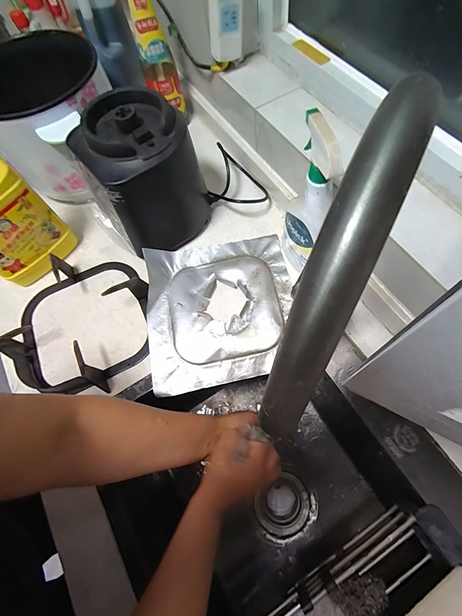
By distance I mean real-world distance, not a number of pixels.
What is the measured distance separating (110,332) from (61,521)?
279 mm

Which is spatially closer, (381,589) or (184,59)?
(381,589)

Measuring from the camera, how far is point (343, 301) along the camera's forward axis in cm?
10.1

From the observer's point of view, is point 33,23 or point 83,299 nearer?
point 83,299

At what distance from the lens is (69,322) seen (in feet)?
1.827

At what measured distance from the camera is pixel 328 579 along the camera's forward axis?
0.387m

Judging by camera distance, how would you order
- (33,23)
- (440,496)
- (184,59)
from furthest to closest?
(33,23), (184,59), (440,496)

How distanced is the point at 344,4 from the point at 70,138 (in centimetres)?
63.8

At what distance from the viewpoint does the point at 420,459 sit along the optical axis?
0.404 meters

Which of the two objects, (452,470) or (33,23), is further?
(33,23)

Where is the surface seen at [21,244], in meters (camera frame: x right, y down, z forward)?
(-0.358, -0.109, 0.539)

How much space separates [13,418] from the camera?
279 mm

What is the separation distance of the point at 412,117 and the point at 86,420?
360 mm

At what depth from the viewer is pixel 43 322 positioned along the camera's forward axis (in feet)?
1.856

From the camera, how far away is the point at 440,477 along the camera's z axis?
0.392 metres

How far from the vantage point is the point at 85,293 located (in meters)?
0.578

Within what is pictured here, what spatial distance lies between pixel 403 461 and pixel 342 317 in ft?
1.403

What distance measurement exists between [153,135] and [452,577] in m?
0.712

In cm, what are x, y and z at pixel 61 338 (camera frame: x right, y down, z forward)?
(-29.8, 5.6, 55.0)

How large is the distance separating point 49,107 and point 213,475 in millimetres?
616

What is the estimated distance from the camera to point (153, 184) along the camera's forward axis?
1.510 ft

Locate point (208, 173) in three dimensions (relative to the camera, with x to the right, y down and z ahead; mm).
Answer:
(-45, -284, 637)

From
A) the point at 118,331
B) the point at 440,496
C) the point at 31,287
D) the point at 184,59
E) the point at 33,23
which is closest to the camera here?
the point at 440,496
